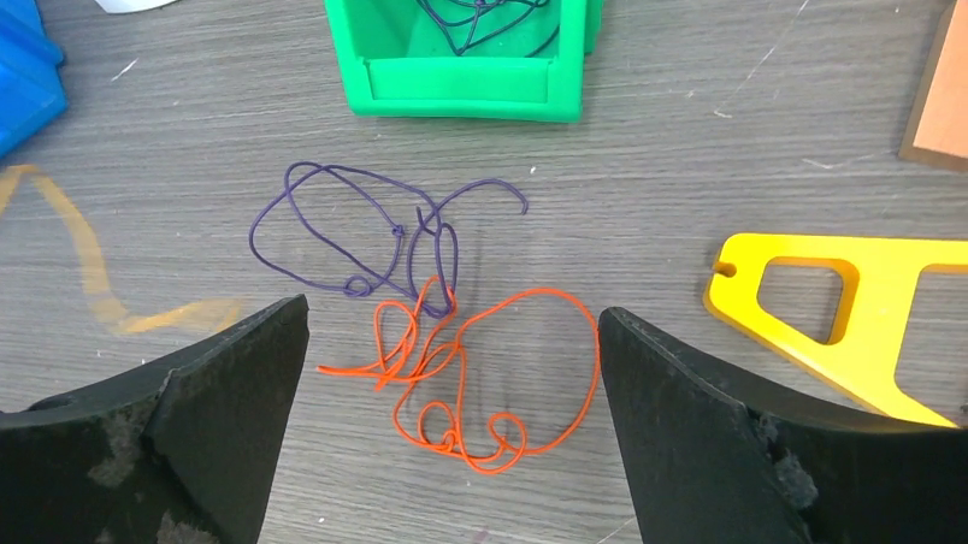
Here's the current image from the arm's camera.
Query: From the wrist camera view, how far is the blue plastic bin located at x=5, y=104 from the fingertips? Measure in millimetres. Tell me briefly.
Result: Distance is 363 mm.
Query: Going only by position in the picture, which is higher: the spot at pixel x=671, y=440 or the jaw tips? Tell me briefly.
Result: In the picture, the jaw tips appear higher than the spot at pixel x=671, y=440.
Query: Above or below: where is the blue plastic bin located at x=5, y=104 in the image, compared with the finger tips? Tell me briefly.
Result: In the image, the blue plastic bin located at x=5, y=104 is above the finger tips.
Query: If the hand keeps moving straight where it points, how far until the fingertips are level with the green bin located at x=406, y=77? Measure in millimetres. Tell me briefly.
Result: That'd be 149 mm.
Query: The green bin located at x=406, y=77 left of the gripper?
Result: Yep
